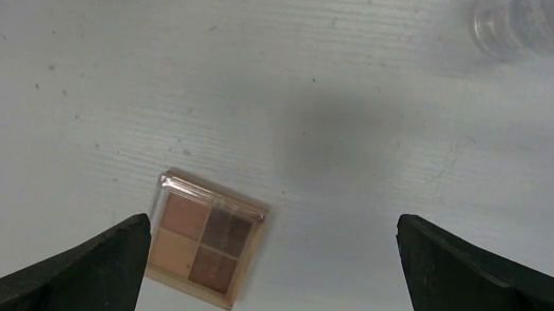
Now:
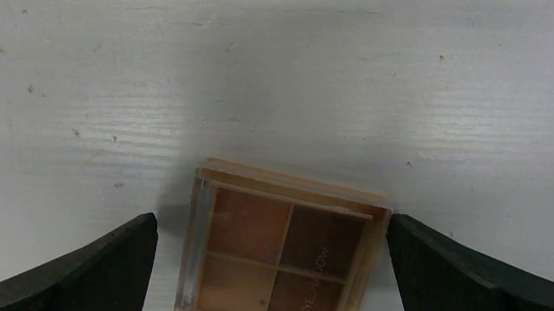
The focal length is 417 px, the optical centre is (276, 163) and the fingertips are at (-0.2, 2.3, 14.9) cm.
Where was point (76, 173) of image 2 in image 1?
[92, 168]
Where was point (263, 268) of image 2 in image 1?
[190, 243]
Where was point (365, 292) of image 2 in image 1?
[247, 268]
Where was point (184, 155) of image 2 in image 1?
[155, 167]
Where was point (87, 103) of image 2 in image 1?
[106, 129]
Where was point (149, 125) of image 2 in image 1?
[139, 147]
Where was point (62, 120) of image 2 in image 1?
[90, 136]
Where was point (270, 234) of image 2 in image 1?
[196, 222]
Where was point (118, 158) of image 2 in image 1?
[118, 163]
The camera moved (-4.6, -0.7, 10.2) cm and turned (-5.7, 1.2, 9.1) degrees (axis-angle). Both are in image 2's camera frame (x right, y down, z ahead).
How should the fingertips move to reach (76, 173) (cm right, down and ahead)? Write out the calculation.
In image 1: (92, 168)
Lens distortion: small
Corrected for the turn = (92, 168) rotated by (5.7, -1.2, -9.1) degrees = (81, 157)
Disparity in y = 157 - 173 = -16 px
Pixels from centre = 157 - 163 = -6 px
Depth = (focal length × move down - pixels from centre × move ahead) / disparity = (417 × (-0.7) - (-6) × 10.2) / (-16) = (-291.9 - (-61.2)) / (-16) = -230.7 / (-16) = 14.4 cm
Right of the camera = (x - centre x) × depth / focal length = (76 - 276) × 14.4 / 417 = -6.9 cm
Down from the camera = (y - centre y) × depth / focal length = (173 - 163) × 14.4 / 417 = 0.3 cm
From the fingertips = (right, down, depth) - fingertips = (-6.9, 0.3, 14.4) - (-0.2, 2.3, 14.9) = (-6.7, -2.0, -0.5) cm
Between the fingers? no
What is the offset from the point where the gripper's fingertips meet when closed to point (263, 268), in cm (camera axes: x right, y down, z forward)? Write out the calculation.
In image 1: (190, 243)
Lens distortion: small
Corrected for the turn = (190, 243) rotated by (5.7, -1.2, -9.1) degrees = (193, 214)
Disparity in x = 193 - 263 = -70 px
Pixels from centre = 193 - 276 = -83 px
Depth = (focal length × move right - pixels from centre × move ahead) / disparity = (417 × (-4.6) - (-83) × 10.2) / (-70) = (-1918.2 - (-846.6)) / (-70) = -1071.6 / (-70) = 15.3 cm
Right of the camera = (x - centre x) × depth / focal length = (263 - 276) × 15.3 / 417 = -0.5 cm
Down from the camera = (y - centre y) × depth / focal length = (268 - 163) × 15.3 / 417 = 3.9 cm
From the fingertips = (right, down, depth) - fingertips = (-0.5, 3.9, 15.3) - (-0.2, 2.3, 14.9) = (-0.3, 1.6, 0.4) cm
Between the fingers? maybe
